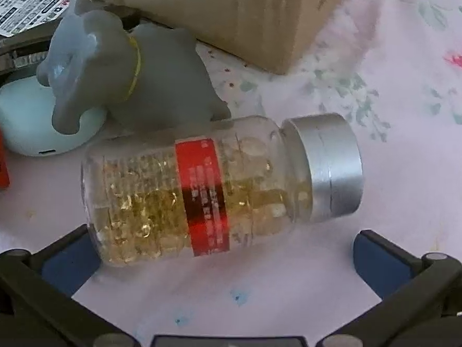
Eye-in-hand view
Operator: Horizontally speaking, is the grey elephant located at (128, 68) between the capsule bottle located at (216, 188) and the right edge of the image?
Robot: no
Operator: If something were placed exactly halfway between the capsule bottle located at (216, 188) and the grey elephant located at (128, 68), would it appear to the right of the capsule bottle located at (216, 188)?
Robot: no
